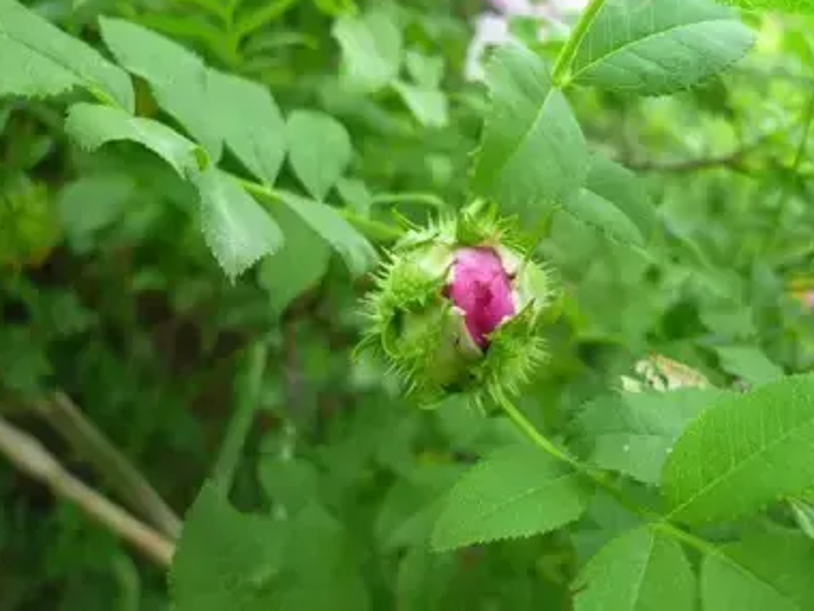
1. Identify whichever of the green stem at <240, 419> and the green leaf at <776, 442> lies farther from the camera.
The green stem.
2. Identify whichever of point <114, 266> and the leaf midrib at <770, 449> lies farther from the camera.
Point <114, 266>.
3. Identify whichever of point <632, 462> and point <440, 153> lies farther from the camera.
Point <440, 153>.
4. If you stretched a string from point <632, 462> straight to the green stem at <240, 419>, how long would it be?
Roughly 21.5cm.
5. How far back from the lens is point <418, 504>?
Roughly 37.7cm.
